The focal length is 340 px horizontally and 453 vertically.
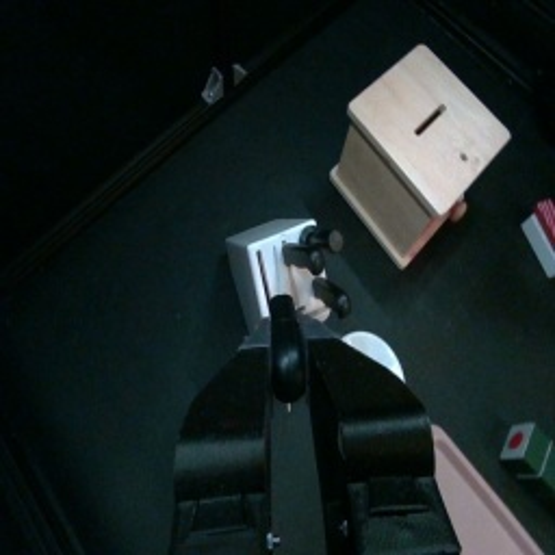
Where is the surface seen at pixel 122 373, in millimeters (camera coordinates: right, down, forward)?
(-178, 81, 387)

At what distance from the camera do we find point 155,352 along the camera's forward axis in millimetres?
396

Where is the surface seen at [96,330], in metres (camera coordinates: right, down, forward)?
(-0.215, 0.045, 0.399)

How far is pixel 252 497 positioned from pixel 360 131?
0.378 m

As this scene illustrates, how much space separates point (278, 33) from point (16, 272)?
44.7cm

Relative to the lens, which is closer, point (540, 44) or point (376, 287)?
point (376, 287)

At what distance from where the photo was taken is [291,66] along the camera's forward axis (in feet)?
1.761

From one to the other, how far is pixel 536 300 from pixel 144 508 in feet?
1.690

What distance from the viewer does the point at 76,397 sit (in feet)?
1.234

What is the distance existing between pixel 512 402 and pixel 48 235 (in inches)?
23.17

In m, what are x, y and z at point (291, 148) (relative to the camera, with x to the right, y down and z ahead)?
(0.019, -0.142, 0.491)

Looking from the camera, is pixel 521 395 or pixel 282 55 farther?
pixel 282 55

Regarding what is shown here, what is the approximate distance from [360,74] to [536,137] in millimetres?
284

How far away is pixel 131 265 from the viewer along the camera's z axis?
16.72 inches

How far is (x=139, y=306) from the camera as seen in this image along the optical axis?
41.0 centimetres

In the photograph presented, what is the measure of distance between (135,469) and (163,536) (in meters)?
0.059

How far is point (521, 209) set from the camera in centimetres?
48.6

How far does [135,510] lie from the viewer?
34.8 cm

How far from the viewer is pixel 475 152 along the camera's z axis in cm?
37.5

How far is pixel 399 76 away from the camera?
39.9cm

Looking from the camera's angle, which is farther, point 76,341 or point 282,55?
point 282,55
